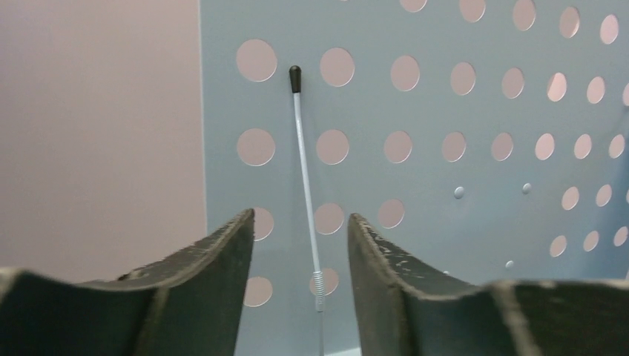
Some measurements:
1. How far does the camera sit from the spot at pixel [355, 236] in centimeters? Format: JSON
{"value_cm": 13.9}
2. distance camera the spot at pixel [515, 114]
(Unit: centimeters) Format: JSON
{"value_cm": 22.2}
3. Work out which of the spot at pixel [458, 171] and the spot at pixel [563, 176] is closer to the camera. Format: JSON
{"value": "spot at pixel [458, 171]"}
4. Compared to the spot at pixel [271, 172], how much farther from the lens is the spot at pixel [325, 293] in centimeters? Format: JSON
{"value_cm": 3.0}
